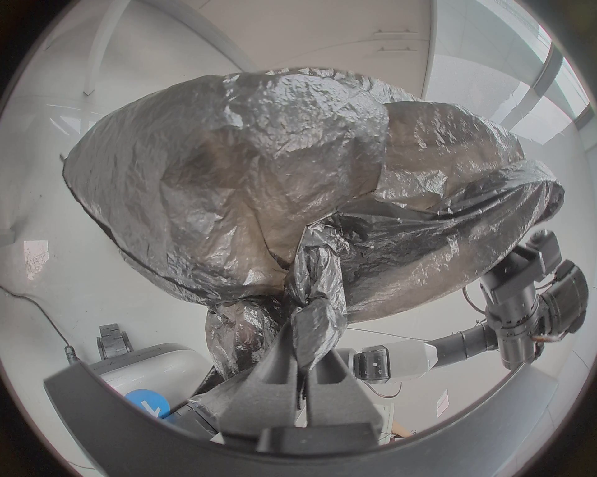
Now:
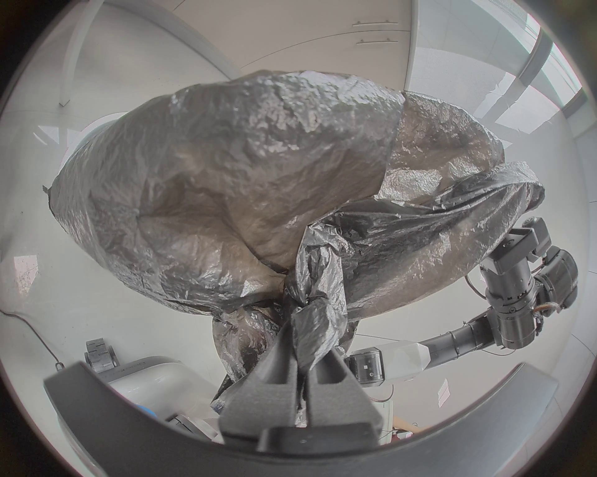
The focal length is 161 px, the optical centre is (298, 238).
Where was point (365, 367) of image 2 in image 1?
[374, 364]
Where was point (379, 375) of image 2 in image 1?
[386, 373]
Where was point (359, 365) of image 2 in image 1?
[368, 362]
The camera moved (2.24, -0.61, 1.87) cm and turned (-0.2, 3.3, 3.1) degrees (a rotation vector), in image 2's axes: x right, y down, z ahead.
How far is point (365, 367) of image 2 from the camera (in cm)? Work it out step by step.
In image 1: (374, 364)
Lens distortion: too large to triangulate
Depth ≈ 25.3 cm
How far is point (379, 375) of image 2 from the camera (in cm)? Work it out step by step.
In image 1: (386, 373)
Lens distortion: too large to triangulate
Depth ≈ 22.8 cm
